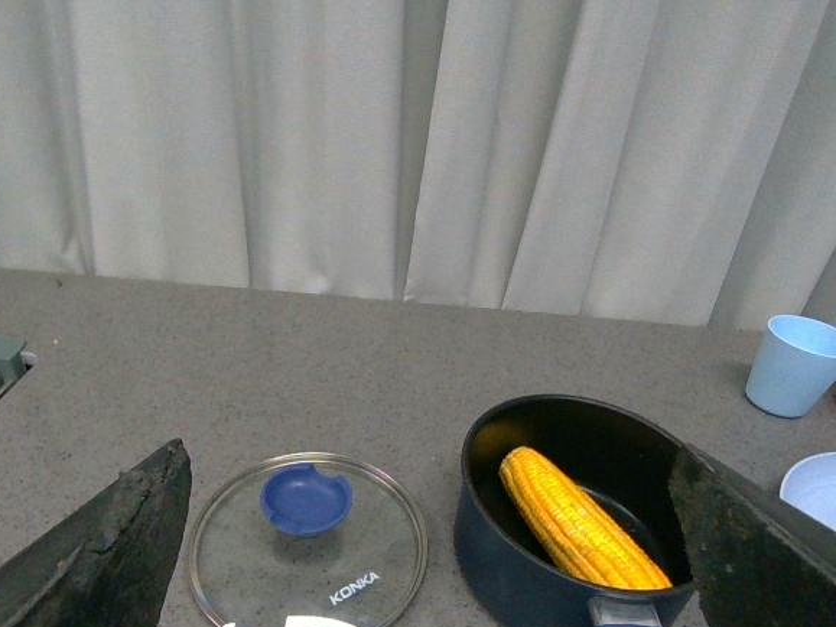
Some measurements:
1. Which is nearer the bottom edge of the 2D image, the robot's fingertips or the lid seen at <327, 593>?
the lid seen at <327, 593>
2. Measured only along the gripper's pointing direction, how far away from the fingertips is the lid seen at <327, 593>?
17.4 cm
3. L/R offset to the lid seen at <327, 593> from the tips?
4.1 cm to the left
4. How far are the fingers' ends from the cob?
30.1 cm
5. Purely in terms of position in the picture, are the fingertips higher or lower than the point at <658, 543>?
higher
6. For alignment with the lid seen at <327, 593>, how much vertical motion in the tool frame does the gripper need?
26.1 cm down
